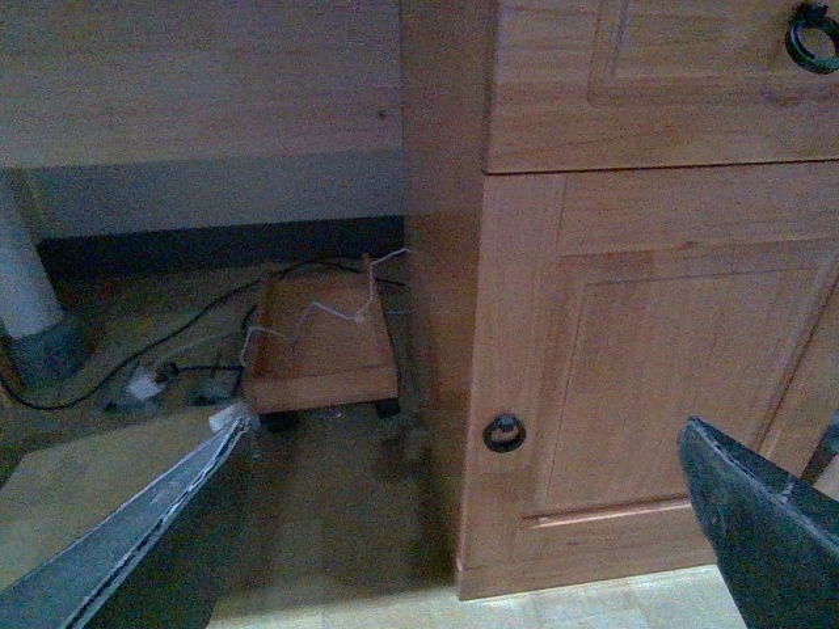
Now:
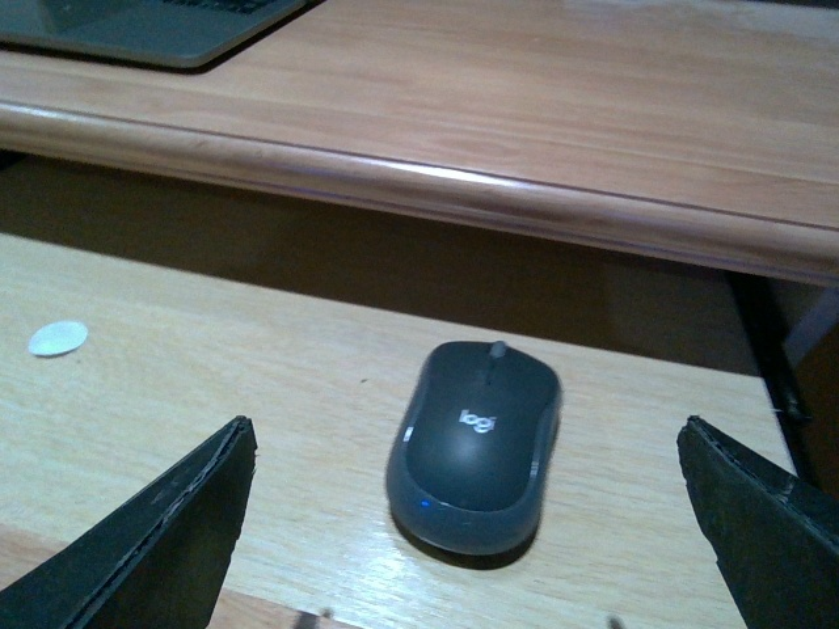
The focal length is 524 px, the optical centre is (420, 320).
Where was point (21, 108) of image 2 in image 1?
out of view
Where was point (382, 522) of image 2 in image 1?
out of view
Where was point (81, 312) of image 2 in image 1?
out of view
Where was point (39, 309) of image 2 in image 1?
out of view
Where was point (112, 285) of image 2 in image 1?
out of view
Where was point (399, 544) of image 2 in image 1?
out of view
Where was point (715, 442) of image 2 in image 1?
on the gripper
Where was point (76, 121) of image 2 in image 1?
out of view
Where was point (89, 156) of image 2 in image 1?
out of view
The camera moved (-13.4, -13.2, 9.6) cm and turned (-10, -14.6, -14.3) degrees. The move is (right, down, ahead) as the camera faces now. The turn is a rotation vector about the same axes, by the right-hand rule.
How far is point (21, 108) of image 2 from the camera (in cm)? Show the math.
Same point in image 1: out of view, so can't triangulate
Estimated depth ≈ 25.0 cm
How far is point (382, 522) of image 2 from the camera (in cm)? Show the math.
Same point in image 1: out of view, so can't triangulate
Estimated depth ≈ 18.9 cm
